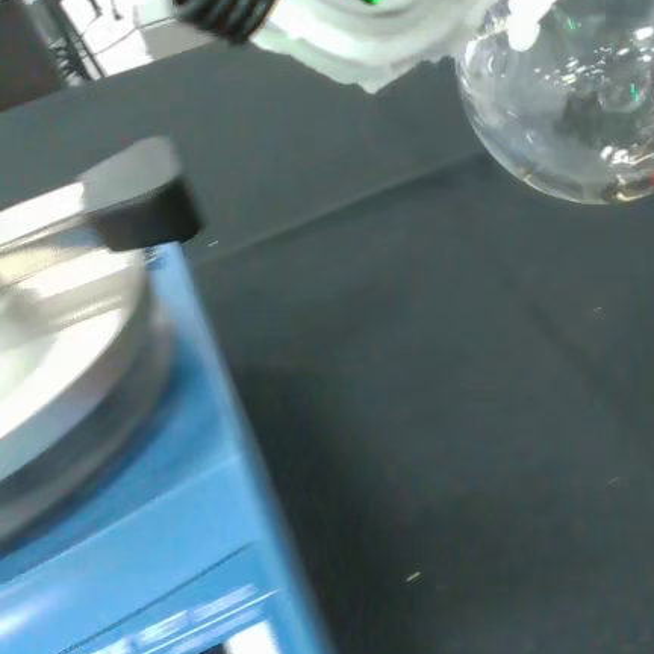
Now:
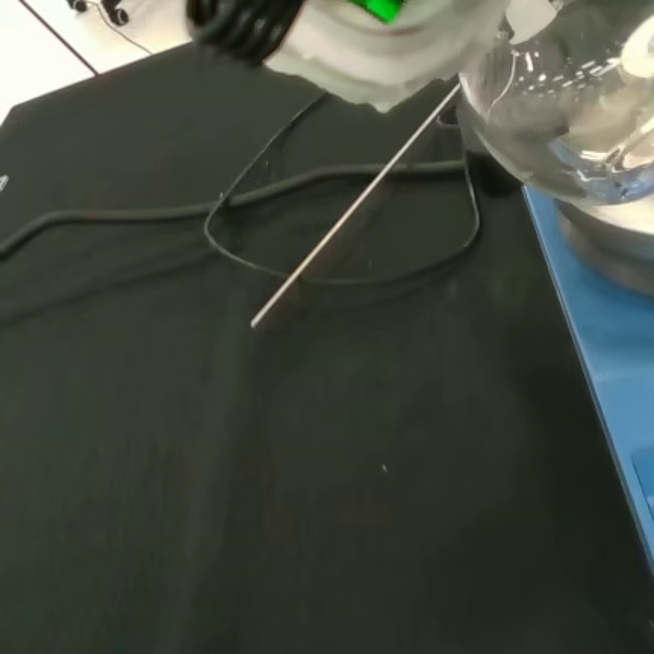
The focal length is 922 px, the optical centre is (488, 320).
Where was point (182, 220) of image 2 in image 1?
out of view
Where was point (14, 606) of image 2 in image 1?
out of view
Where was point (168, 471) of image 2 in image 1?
out of view
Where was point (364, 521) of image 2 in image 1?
out of view
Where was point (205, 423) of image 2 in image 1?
out of view
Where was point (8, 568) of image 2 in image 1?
out of view
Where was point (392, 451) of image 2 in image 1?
out of view
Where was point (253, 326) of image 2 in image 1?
out of view
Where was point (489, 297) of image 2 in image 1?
out of view
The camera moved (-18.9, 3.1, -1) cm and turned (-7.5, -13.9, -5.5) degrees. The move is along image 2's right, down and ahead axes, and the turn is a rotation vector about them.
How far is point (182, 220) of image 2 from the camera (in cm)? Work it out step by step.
Same point in image 1: out of view, so can't triangulate
Estimated depth ≈ 56.9 cm
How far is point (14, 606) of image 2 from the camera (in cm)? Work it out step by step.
Same point in image 1: out of view, so can't triangulate
Estimated depth ≈ 37.5 cm
